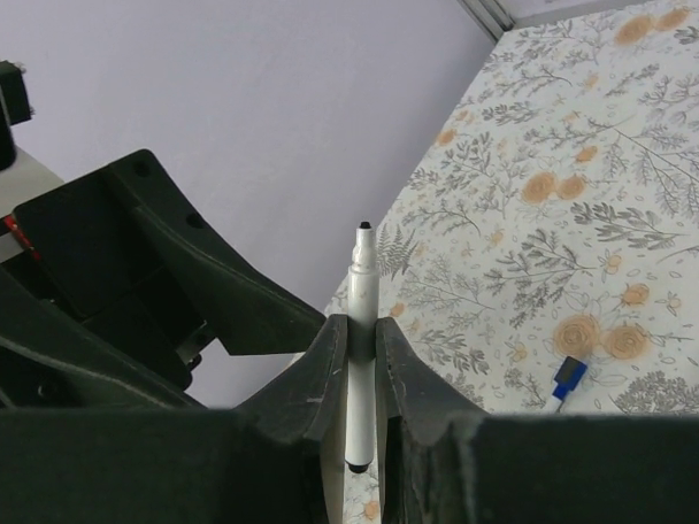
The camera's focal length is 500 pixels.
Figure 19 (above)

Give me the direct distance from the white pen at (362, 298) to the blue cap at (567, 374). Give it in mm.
293 millimeters
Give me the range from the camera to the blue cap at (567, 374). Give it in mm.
371 millimeters
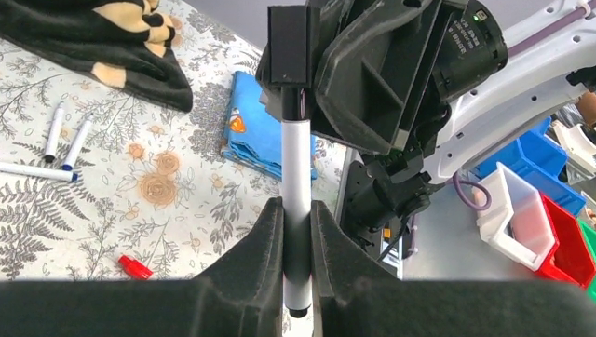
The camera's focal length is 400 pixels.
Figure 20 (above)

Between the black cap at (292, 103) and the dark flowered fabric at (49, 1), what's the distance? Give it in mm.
497 millimeters
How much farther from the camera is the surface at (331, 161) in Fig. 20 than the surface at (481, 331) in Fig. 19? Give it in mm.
187 millimeters
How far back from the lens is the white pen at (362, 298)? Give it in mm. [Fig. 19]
139 millimeters
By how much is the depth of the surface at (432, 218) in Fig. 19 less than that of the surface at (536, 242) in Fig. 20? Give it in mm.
134 millimeters
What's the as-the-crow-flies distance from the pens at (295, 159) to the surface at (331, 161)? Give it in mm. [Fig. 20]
544 millimeters
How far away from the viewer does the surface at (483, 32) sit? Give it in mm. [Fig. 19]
774 millimeters
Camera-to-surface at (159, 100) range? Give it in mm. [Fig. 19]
619 millimeters
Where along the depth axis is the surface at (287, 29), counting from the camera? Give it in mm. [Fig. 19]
657 millimeters
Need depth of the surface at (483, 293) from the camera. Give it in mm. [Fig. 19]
498 millimeters
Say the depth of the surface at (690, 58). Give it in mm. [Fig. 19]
447 millimeters
